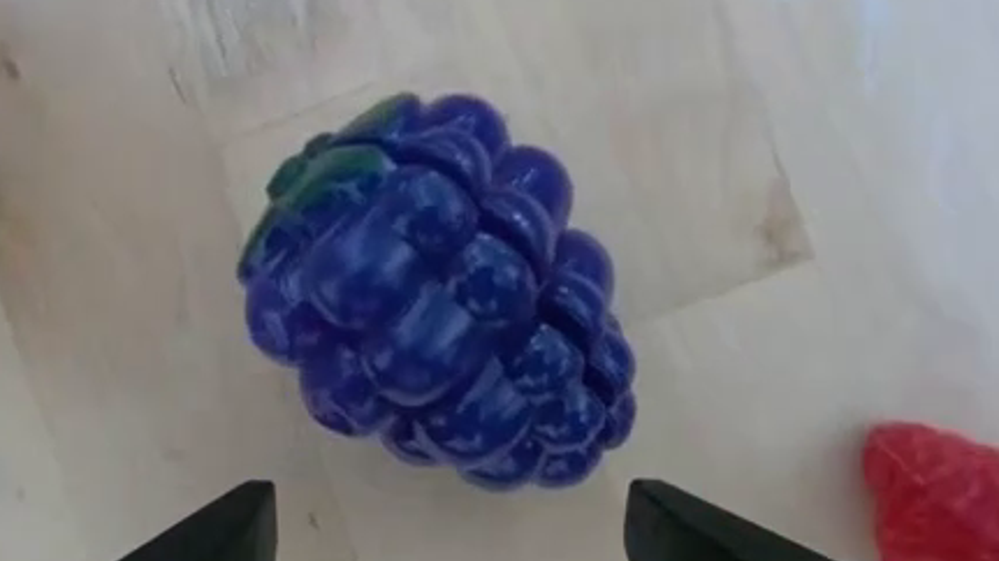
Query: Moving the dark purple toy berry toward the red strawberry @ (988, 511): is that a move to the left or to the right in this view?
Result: right
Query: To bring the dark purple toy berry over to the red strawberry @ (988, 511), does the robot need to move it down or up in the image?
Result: down
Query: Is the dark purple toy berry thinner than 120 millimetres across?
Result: yep
